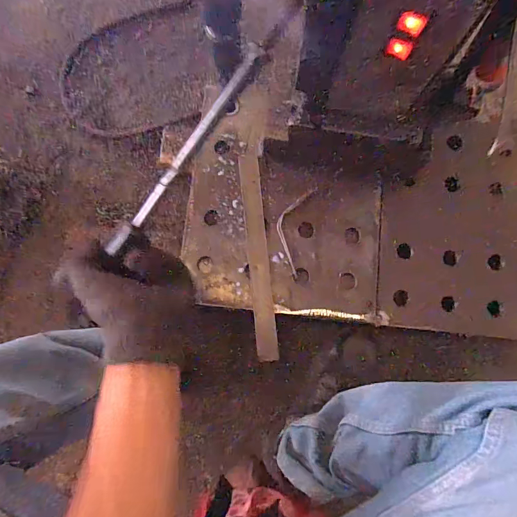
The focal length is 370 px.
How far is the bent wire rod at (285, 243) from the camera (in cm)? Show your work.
Edges: (316, 187), (294, 278)
Real size ≈ 14.8 cm
Size in pixels = √((316 − 294)² + (278 − 187)²) = 94 px
Depth = focal length × real size ÷ size in pixels = 370 × 14.8 ÷ 94 = 58.3 cm
